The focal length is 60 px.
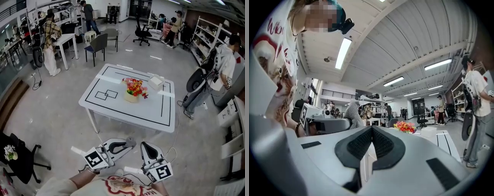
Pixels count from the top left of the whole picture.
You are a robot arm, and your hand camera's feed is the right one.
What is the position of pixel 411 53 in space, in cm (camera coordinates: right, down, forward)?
(137.3, -159.1, 152.4)

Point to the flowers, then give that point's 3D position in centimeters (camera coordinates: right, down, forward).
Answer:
(405, 127), at (24.5, 22.2, 37.1)

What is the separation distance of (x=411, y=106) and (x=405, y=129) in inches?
212.47

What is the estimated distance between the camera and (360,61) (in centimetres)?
204.7

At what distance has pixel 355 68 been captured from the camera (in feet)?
8.150

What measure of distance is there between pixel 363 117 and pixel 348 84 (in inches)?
99.14

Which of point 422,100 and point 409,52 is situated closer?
point 409,52

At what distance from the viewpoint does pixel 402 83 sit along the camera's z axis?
384.3 cm

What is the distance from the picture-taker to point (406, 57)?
5.841 ft

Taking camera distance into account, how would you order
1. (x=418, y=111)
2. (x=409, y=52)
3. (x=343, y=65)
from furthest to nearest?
(x=418, y=111)
(x=343, y=65)
(x=409, y=52)

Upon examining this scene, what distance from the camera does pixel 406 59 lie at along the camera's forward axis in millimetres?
1829

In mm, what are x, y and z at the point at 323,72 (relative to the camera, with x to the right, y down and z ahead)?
(-2643, -1329, 2415)

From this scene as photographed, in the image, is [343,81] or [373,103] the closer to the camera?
[343,81]

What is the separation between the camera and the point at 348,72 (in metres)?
2.729

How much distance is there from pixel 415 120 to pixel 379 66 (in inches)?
200.11

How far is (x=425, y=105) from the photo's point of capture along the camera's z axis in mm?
4054

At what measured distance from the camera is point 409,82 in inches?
140.00

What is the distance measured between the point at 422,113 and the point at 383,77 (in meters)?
4.870
